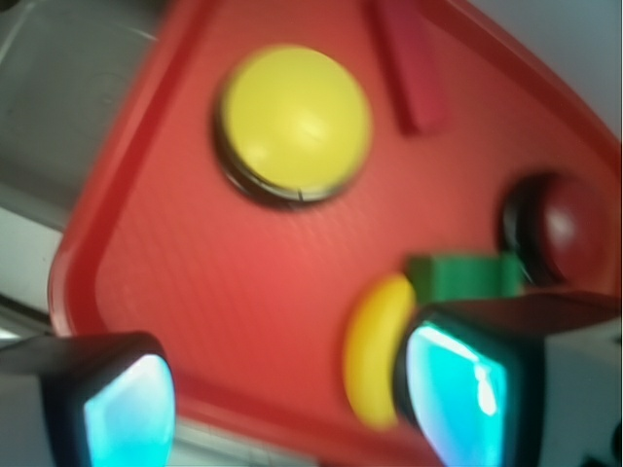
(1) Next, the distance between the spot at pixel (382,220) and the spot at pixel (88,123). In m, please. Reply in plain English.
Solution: Close to 0.172 meters.
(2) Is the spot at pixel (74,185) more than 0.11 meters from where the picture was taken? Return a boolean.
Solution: True
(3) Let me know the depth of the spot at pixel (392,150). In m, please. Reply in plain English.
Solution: Approximately 0.196 meters.
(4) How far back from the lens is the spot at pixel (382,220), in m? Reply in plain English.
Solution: Depth: 0.196 meters.
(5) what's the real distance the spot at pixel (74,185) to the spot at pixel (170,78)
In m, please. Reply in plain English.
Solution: Around 0.075 meters.
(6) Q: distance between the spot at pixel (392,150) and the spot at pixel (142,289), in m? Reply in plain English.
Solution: Looks like 0.165 meters.
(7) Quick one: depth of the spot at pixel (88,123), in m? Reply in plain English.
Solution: The depth is 0.161 meters.
